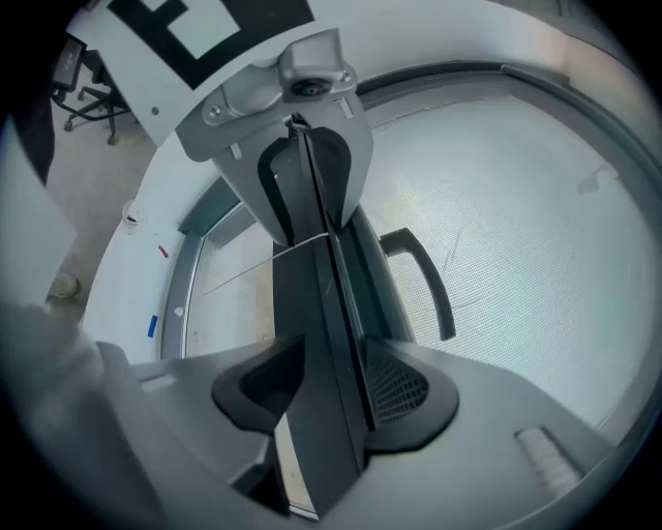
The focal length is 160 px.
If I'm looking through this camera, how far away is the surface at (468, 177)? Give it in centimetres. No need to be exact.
The photo places the surface at (468, 177) at a depth of 19 centimeters.
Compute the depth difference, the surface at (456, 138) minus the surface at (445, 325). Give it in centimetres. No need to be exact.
The surface at (456, 138) is farther from the camera than the surface at (445, 325) by 9 centimeters.
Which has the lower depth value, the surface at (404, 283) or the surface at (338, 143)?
Measured from the camera, the closer of the surface at (404, 283) and the surface at (338, 143) is the surface at (338, 143).
